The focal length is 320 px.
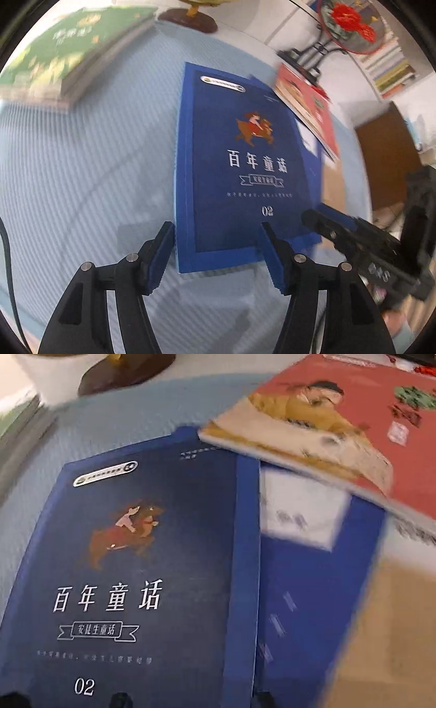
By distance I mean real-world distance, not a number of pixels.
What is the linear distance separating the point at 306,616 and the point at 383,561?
0.051 m

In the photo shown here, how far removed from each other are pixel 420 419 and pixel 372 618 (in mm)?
177

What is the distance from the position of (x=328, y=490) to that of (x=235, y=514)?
5.5cm

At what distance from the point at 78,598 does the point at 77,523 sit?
0.061m

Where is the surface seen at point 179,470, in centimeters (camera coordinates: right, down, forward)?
(-2.4, -4.1, 21.1)

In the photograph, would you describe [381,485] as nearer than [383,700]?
No

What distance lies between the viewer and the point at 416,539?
0.152 metres

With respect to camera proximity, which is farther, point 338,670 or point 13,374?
point 13,374

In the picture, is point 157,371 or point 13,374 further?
point 13,374

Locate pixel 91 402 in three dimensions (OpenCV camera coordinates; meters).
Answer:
(-0.140, -0.161, 0.341)

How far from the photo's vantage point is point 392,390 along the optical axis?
0.795ft

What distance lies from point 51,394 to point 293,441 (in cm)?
44.5

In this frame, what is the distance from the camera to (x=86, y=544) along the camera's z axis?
0.627ft

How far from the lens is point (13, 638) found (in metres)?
0.164

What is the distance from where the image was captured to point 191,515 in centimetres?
18.4

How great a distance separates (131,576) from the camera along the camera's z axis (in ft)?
0.546

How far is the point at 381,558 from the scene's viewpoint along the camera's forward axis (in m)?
0.149

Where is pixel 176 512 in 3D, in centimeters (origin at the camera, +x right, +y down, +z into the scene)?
(-2.4, -1.1, 18.8)

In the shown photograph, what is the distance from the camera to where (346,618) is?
135 millimetres

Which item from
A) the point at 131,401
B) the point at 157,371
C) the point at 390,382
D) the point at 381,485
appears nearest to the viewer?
the point at 381,485

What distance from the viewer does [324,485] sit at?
181 millimetres

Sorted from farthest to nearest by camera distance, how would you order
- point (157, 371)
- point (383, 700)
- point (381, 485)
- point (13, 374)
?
point (13, 374) > point (157, 371) > point (381, 485) > point (383, 700)

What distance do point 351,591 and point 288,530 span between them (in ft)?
0.148
